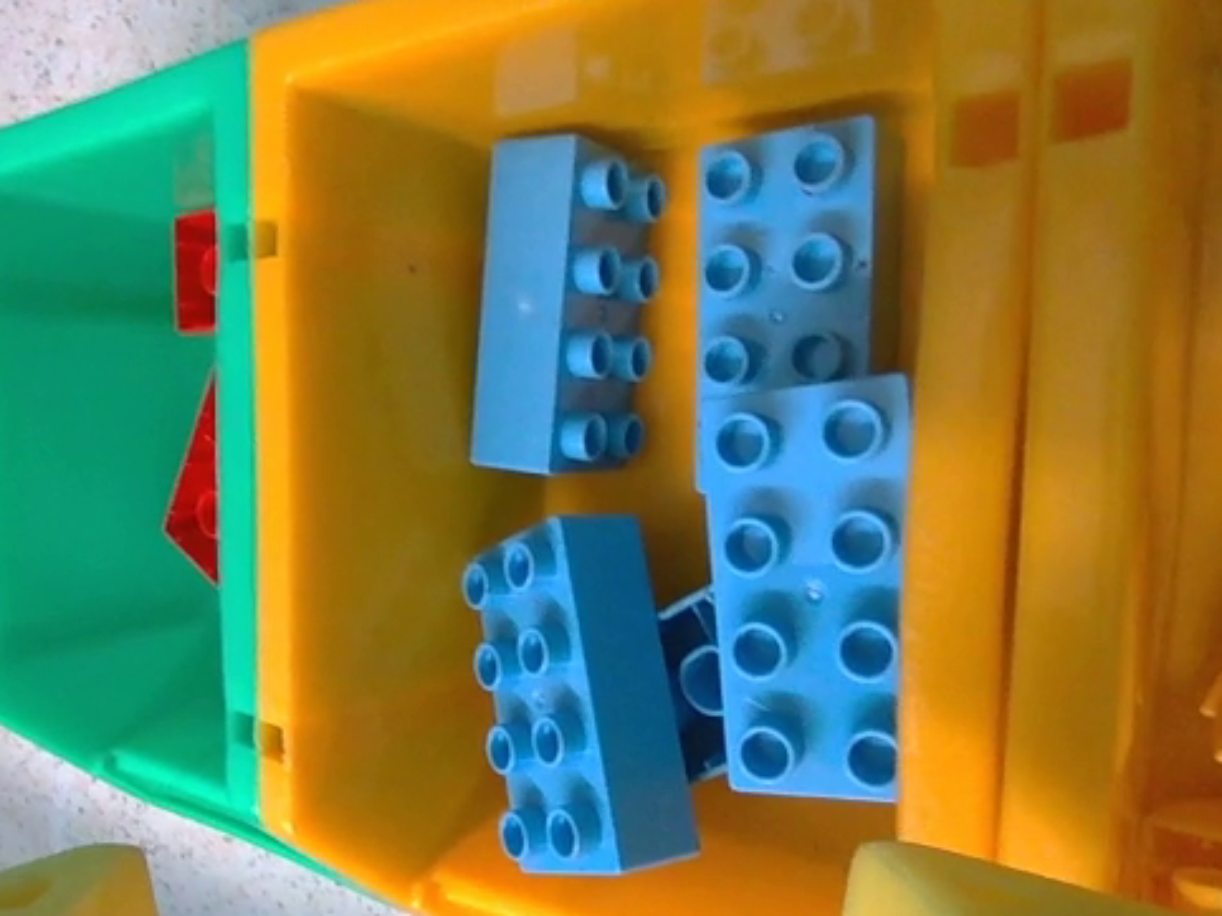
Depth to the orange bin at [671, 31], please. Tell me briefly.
Approximately 13.9 cm.
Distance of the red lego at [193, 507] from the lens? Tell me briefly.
Roughly 27.9 cm.
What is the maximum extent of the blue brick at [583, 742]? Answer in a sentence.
My estimate is 6.3 cm.
